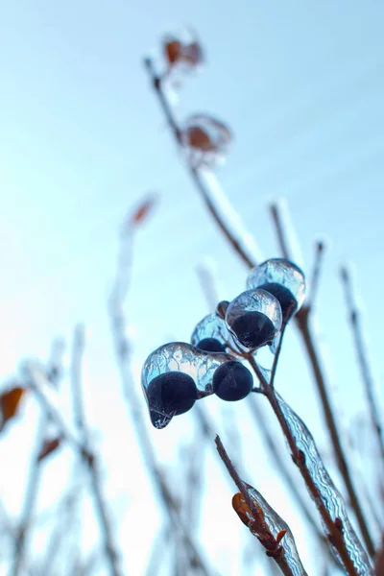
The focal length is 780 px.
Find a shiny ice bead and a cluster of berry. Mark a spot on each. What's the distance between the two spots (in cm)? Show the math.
Shiny ice bead: pixel (177, 379), depth: about 11.8 cm
Cluster of berry: pixel (223, 345), depth: about 13.0 cm
Gap across the image: about 0.9 cm
Depth gap = 13.0 - 11.8 = 1.2 cm
Total distance = sqrt(gap across the image^2 + depth gap^2) = sqrt(0.9^2 + 1.2^2) = 1.5 cm
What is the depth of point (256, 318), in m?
0.118
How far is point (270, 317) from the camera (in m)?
0.119
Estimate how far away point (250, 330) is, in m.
0.119
